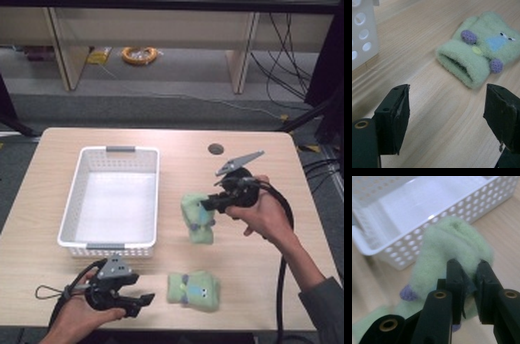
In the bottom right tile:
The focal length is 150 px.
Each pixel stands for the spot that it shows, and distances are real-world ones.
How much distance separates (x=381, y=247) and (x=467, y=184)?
244 millimetres

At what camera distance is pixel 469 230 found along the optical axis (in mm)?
112

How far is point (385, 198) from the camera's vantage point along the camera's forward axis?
358mm

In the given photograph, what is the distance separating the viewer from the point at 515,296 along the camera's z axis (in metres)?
0.065

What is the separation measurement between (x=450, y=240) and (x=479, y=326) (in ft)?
0.539

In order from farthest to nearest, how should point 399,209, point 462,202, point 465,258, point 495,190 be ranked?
1. point 399,209
2. point 495,190
3. point 462,202
4. point 465,258

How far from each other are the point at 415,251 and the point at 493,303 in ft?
0.620

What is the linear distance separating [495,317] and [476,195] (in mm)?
201

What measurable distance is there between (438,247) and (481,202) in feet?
0.616

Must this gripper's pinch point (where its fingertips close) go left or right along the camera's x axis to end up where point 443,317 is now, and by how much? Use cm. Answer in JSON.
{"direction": "left", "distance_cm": 1.8}

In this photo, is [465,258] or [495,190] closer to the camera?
[465,258]

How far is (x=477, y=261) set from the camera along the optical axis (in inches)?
3.66

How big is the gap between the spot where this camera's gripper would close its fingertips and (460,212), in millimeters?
148

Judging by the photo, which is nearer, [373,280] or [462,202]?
[462,202]

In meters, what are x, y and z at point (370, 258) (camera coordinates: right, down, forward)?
(-0.119, -0.003, 0.293)

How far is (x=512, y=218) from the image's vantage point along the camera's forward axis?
27.2 cm

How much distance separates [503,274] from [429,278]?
168 millimetres

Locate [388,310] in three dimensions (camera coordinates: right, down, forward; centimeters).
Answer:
(-7.3, 7.9, 24.5)

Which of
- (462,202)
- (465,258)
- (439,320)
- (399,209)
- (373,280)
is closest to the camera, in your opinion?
(439,320)

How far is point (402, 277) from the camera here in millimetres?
265

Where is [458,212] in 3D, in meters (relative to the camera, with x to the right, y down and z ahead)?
(0.035, -0.074, 0.232)

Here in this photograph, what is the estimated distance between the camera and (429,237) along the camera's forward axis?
10.2cm

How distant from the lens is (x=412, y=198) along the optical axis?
1.121ft

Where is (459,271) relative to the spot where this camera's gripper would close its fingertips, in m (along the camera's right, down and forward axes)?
(-0.007, 0.000, -0.027)

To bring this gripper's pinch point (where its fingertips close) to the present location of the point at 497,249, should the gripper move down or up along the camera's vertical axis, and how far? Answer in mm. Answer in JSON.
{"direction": "up", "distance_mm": 24}

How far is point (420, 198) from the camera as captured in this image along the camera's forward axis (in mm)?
338

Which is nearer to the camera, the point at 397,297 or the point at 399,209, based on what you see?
the point at 397,297
